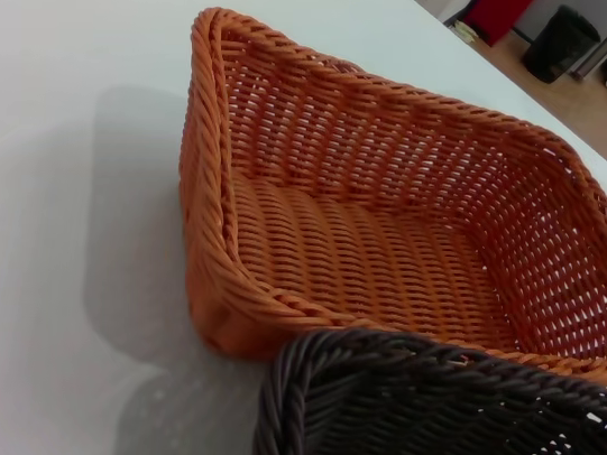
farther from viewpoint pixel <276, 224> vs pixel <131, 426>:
Pixel <276, 224>.
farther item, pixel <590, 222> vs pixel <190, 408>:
Pixel <590, 222>.
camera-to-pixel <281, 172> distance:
49.2 cm.
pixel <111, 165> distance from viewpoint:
44.0 cm.
